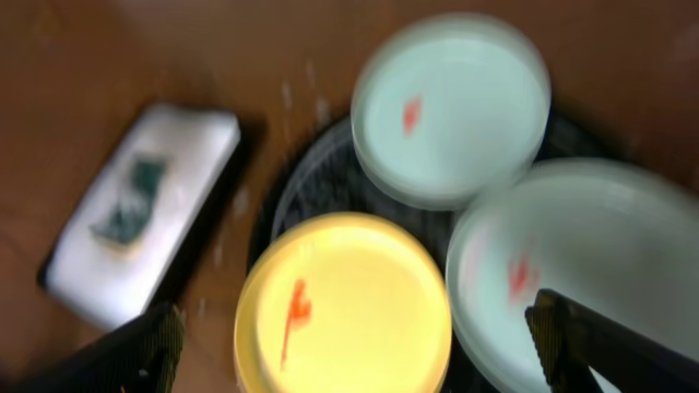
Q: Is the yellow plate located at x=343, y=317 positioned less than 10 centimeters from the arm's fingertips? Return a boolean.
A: false
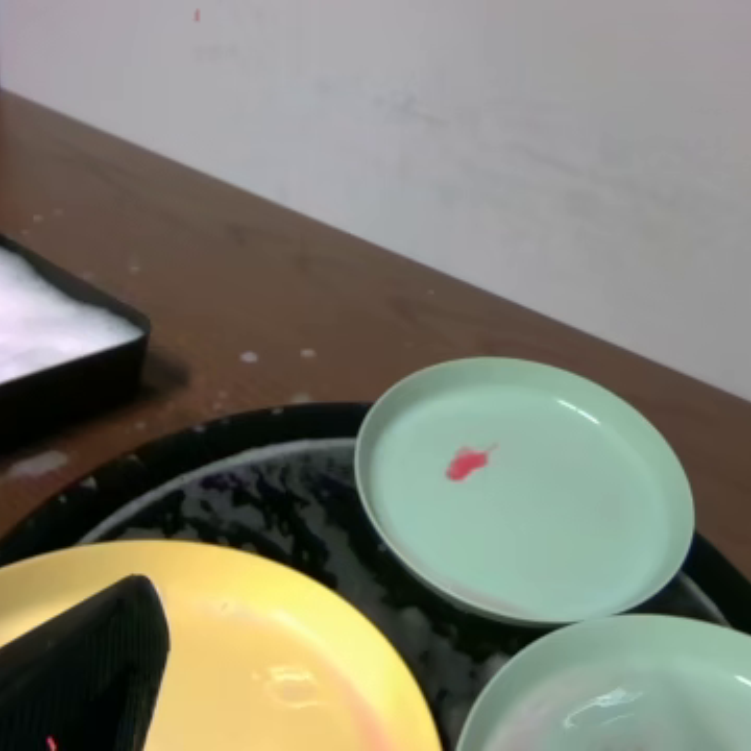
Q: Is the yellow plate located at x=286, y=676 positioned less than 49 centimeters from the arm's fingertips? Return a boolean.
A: true
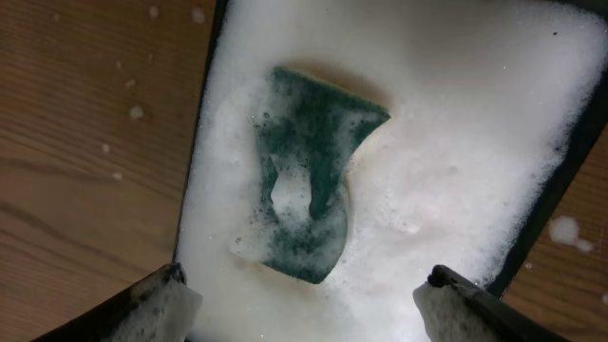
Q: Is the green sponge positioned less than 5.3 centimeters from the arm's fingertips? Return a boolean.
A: false
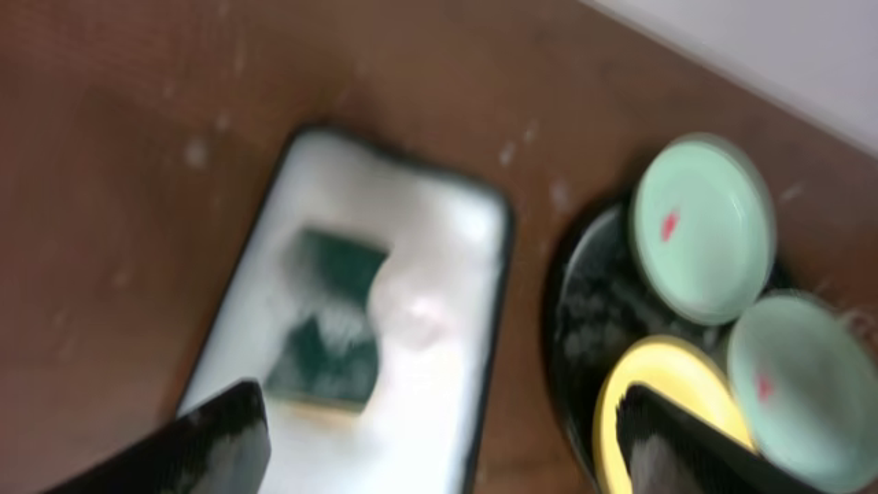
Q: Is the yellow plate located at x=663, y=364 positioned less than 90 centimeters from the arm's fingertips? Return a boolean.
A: true
